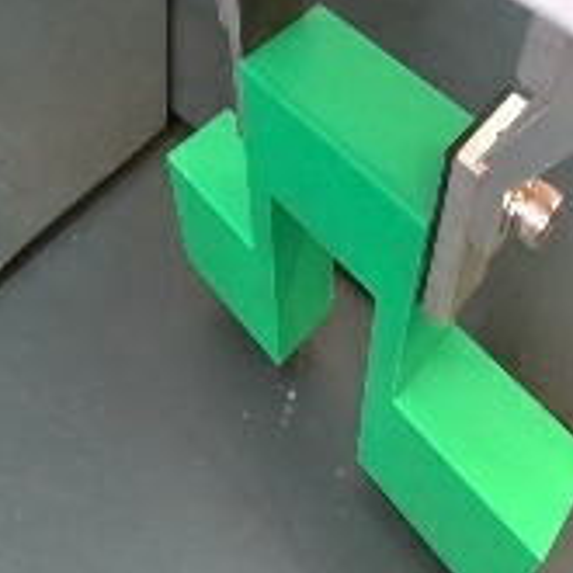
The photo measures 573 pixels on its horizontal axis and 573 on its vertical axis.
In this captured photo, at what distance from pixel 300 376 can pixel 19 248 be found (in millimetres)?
146

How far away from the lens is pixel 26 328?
25.4cm

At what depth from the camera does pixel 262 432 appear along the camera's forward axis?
0.221 m

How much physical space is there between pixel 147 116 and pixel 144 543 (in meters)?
0.176

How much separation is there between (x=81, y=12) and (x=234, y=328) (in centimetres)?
15.1

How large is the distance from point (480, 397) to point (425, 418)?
19 mm

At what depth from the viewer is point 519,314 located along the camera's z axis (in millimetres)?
214

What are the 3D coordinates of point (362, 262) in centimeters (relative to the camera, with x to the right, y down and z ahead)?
(2.1, -0.5, 14.7)

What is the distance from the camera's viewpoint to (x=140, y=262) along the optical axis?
0.271 meters

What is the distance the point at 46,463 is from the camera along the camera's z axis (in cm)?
22.0

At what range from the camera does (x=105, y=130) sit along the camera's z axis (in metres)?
0.292

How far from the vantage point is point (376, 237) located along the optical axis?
13.8 cm

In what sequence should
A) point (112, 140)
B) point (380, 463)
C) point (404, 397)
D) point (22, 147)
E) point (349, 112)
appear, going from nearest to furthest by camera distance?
point (349, 112)
point (404, 397)
point (380, 463)
point (22, 147)
point (112, 140)

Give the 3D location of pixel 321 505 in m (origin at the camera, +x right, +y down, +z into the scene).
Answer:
(0.013, 0.062, 0.204)

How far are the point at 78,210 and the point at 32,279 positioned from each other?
0.124 feet

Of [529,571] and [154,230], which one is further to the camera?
[154,230]

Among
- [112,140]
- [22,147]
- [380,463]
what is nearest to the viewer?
[380,463]

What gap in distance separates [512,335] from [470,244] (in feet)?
0.358

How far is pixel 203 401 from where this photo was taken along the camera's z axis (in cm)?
23.0

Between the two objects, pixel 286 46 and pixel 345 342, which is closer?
pixel 286 46

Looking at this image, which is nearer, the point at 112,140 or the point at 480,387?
the point at 480,387

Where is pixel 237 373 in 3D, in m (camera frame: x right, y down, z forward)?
(-0.021, 0.028, 0.236)

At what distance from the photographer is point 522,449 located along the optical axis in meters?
0.158
